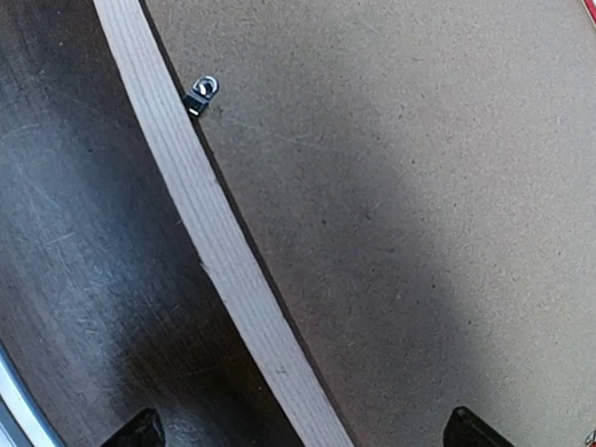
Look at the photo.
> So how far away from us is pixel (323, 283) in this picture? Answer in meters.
0.139 meters
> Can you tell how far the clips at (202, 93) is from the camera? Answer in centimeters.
13.1 centimeters
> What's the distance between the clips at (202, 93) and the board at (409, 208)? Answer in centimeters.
9.0 centimeters
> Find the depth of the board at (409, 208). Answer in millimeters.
150 millimeters
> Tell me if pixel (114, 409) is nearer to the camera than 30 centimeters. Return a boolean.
true
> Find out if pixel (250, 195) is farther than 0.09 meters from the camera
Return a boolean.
true
